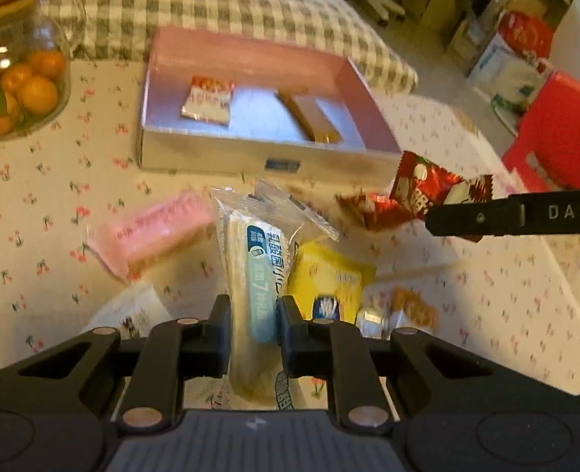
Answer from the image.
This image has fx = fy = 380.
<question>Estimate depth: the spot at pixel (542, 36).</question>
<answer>51.1 in</answer>
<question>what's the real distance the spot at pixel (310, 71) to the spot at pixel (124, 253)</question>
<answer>14.3 in</answer>
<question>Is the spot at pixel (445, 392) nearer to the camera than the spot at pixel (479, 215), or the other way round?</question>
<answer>the spot at pixel (445, 392)</answer>
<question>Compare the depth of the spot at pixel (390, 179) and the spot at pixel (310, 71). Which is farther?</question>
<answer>the spot at pixel (310, 71)</answer>
